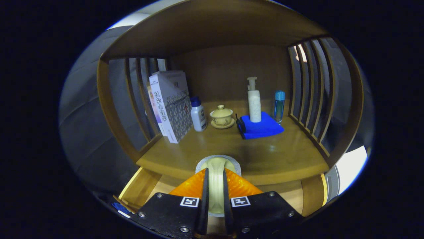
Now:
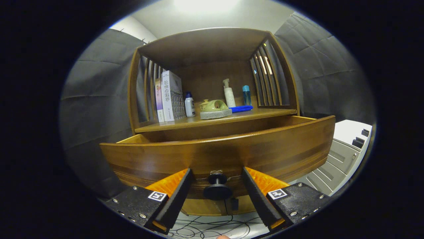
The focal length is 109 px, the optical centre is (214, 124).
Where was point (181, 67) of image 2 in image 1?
[186, 52]
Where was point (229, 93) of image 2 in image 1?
[255, 99]
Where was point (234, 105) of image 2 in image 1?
[259, 117]
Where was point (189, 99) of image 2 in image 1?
[197, 109]
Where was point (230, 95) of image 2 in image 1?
[255, 103]
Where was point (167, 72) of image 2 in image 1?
[156, 77]
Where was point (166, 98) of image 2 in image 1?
[162, 117]
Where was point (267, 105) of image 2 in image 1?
[300, 123]
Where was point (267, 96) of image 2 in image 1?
[305, 115]
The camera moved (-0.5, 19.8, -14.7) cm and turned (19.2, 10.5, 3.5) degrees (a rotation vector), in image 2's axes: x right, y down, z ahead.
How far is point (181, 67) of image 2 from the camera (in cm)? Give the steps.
In image 1: (186, 52)
Lens distortion: too large to triangulate
Depth: about 56.9 cm
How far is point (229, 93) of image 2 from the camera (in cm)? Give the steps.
In image 1: (255, 99)
Lens distortion: too large to triangulate
Depth: about 51.8 cm
